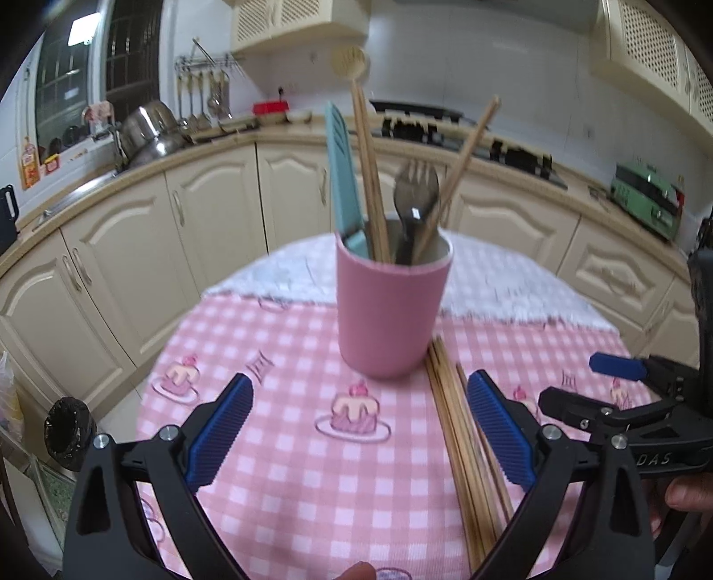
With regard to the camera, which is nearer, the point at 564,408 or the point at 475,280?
the point at 564,408

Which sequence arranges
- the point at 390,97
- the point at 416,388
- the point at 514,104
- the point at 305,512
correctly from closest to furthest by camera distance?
1. the point at 305,512
2. the point at 416,388
3. the point at 514,104
4. the point at 390,97

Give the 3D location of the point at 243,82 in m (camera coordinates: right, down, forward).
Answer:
(-0.722, -1.346, 1.201)

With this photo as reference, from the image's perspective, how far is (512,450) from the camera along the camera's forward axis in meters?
0.068

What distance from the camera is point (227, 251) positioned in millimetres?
1111

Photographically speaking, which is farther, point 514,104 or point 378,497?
point 514,104

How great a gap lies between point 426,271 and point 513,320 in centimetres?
18.6

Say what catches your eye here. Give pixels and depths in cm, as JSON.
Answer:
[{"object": "pink cup", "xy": [392, 312], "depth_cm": 17.4}]

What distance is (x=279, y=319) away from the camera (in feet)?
0.882

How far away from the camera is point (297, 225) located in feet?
3.714

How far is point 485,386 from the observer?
0.097 meters

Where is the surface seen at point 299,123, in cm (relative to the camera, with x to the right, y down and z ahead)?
(-34.8, -102.4, 134.2)

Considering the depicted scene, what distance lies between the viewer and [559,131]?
0.777 meters

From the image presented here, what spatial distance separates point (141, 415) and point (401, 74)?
1.501 m

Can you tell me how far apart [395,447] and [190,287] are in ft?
3.659

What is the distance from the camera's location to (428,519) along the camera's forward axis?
5.22 inches

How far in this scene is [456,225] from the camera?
76.1cm

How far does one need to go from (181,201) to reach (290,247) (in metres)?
0.768
